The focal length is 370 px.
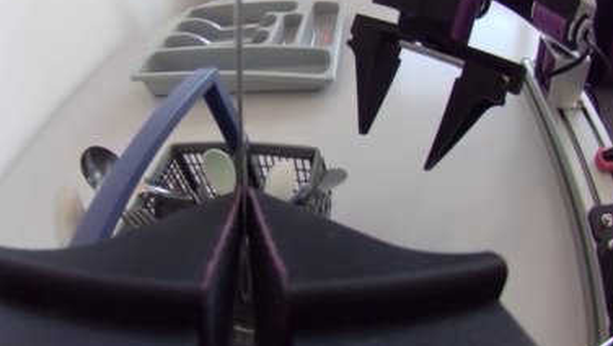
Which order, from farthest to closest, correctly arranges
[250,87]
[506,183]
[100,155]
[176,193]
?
1. [250,87]
2. [506,183]
3. [176,193]
4. [100,155]

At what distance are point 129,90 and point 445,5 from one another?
62.8cm

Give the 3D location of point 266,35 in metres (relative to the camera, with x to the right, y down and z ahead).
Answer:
(-0.070, -0.250, 0.636)

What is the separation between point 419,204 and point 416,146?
89mm

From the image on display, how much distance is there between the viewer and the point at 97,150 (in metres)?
0.262

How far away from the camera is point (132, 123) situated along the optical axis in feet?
1.909

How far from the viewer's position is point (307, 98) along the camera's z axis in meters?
0.553

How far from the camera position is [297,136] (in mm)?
501

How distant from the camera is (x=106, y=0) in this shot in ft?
2.554

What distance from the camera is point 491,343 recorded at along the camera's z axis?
0.131ft

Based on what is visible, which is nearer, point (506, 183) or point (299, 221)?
point (299, 221)

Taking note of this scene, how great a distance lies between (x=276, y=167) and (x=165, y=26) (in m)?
0.783

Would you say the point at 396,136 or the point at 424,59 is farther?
the point at 424,59

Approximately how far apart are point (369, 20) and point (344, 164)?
0.645 ft

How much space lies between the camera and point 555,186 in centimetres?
37.2

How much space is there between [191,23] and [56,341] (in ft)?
2.587

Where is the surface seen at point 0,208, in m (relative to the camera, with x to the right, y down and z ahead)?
(-0.508, 0.090, 0.472)

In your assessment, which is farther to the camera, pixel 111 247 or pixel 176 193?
pixel 176 193

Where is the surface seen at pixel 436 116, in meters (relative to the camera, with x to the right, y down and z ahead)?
(0.180, -0.070, 0.484)

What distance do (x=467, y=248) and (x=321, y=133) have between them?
0.247 meters

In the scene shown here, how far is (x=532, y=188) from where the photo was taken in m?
0.379

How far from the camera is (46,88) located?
2.075 ft

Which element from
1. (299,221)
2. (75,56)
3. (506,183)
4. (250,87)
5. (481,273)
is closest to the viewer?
(481,273)
